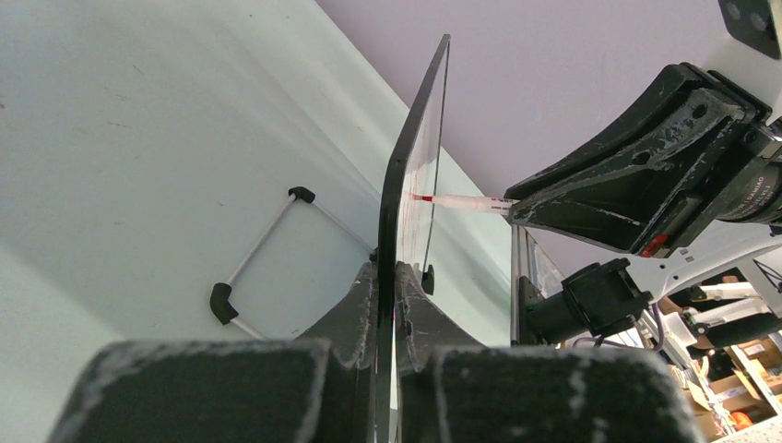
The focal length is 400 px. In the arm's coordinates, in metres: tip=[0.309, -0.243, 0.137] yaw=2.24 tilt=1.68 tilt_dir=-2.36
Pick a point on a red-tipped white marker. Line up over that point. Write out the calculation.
Red-tipped white marker: pixel (492, 205)
Spot straight below the gripper: (217, 398)
Error right in the image: about 0.081 m
Error up in the image: about 0.101 m
Image right, in the arm's axes = (cos(yaw), sin(yaw)) = (cos(2.24), sin(2.24)) = (-0.620, 0.784)
Image up, in the arm's axes = (-sin(yaw), cos(yaw)) = (-0.784, -0.620)
Move = error right * image right + error up * image up = 0.081 * (-0.620, 0.784) + 0.101 * (-0.784, -0.620) = (-0.129, 0.001) m
Goal = tip + move = (0.309, -0.243) + (-0.129, 0.001) = (0.180, -0.242) m
Length of the move = sqrt((-0.129)^2 + 0.001^2) = 0.129 m
Lined up before moving (within 0.02 m)? 0.129 >= 0.02, so no
